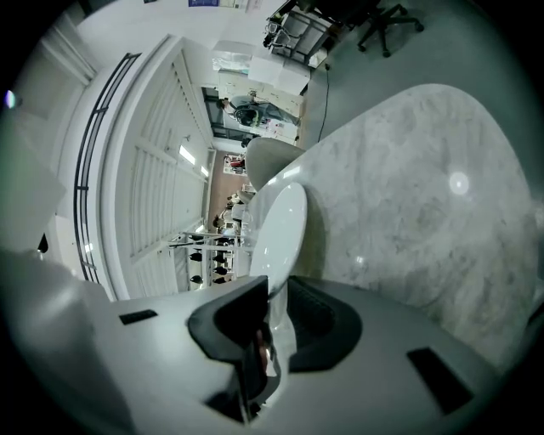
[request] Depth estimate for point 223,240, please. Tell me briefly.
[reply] Relative to the camera, point 223,240 sits at a depth of 206.4 cm.
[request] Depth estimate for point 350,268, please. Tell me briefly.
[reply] Relative to the camera, point 350,268 sits at a depth of 7.7 cm.
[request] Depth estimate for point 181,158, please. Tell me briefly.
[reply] Relative to the camera, point 181,158 sits at a depth of 286.1 cm.
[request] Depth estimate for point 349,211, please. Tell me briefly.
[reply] Relative to the camera, point 349,211 sits at a depth of 8.6 cm.
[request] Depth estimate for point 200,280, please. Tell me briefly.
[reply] Relative to the camera, point 200,280 sits at a depth of 192.8 cm.
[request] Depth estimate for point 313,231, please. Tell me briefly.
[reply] Relative to the camera, point 313,231 sits at a depth of 12.7 cm.
